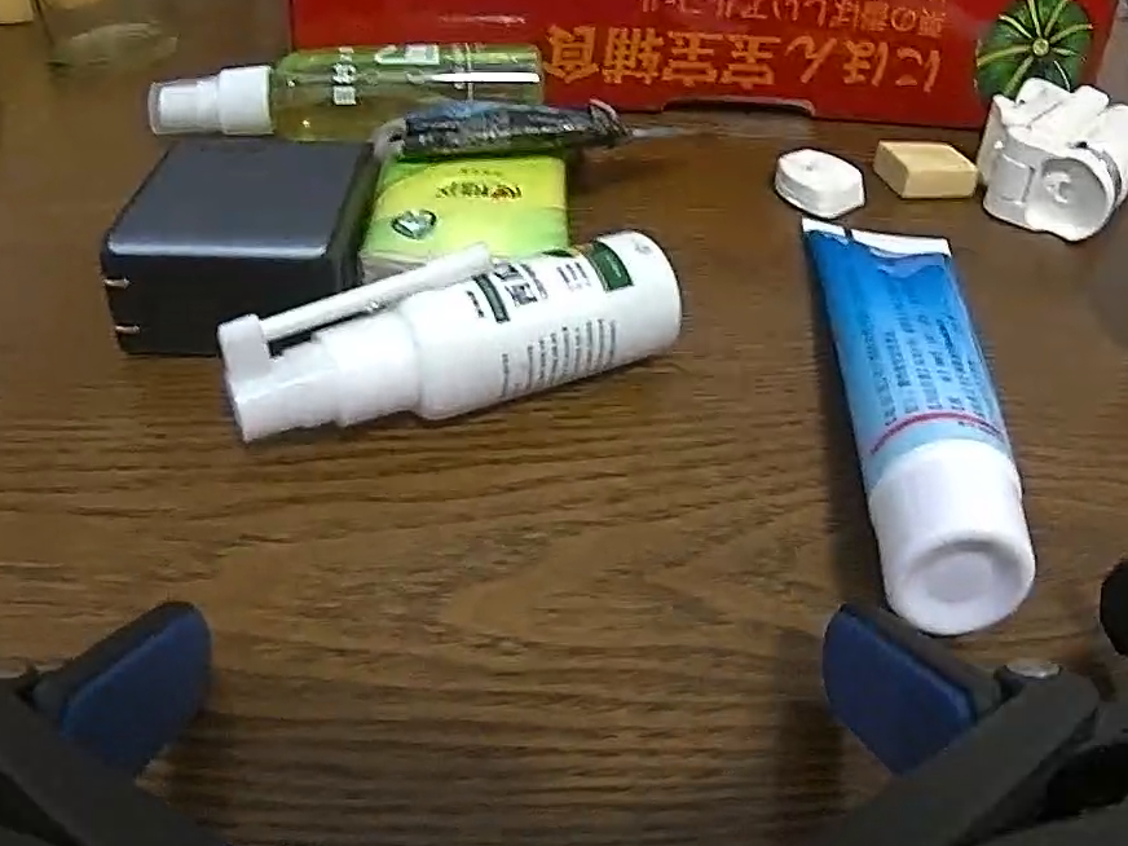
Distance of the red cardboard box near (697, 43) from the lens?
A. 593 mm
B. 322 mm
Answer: B
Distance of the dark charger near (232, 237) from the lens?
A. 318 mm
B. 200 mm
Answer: B
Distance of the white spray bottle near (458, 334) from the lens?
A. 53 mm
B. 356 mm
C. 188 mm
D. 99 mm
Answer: C
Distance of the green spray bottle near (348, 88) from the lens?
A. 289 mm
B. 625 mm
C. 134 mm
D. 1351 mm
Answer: A
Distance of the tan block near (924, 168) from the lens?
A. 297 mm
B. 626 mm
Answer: A
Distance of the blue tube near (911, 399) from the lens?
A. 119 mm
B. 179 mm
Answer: B
